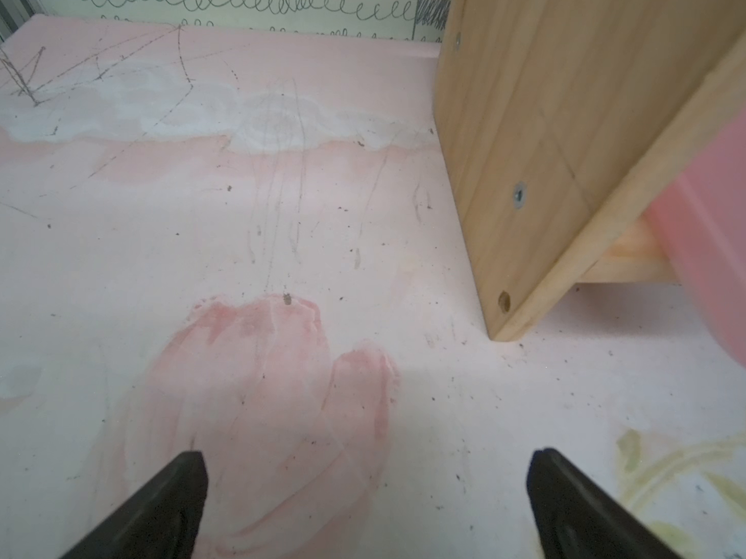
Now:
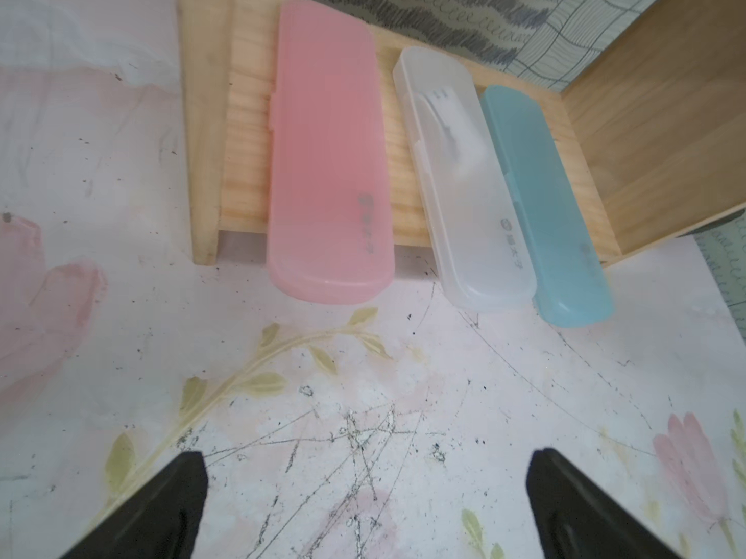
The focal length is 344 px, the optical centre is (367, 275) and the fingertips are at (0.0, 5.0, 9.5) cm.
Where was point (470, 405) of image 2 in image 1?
out of view
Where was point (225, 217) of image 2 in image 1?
[608, 258]
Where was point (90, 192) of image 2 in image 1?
[358, 262]
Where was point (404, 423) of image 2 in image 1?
out of view
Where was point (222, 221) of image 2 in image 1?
[596, 266]
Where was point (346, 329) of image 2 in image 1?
out of view
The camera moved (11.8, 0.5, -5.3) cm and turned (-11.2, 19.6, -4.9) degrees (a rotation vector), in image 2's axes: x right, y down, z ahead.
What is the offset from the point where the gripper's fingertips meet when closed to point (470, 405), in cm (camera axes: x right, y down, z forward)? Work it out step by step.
Same point in image 1: out of view, so can't triangulate
Depth by eye ≈ 28.4 cm
Right of the camera ≈ 8.5 cm
Down from the camera ≈ 10.1 cm
Offset = (right, down, depth) - fingertips = (8.5, 10.1, 28.4) - (0.0, 5.0, 9.5) = (8.5, 5.1, 18.9) cm
Between the fingers? no
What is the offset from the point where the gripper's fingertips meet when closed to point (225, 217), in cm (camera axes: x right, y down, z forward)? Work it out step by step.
Same point in image 1: (608, 258)
Lens distortion: small
With the camera's turn undone = (608, 258) rotated by (11.2, -19.6, 4.9) degrees = (468, 210)
Disparity in x = 468 - 225 = 243 px
Pixels from centre = 468 - 367 = 101 px
Depth = (focal length · move right - pixels from centre · move ahead) / disparity = (344 · 11.8 - 101 · (-5.3)) / 243 = (4059.2 - (-535.3)) / 243 = 4594.5 / 243 = 18.9 cm
Right of the camera ≈ -7.8 cm
Down from the camera ≈ -3.0 cm
Offset = (right, down, depth) - fingertips = (-7.8, -3.0, 18.9) - (0.0, 5.0, 9.5) = (-7.8, -8.0, 9.4) cm
Between the fingers? no
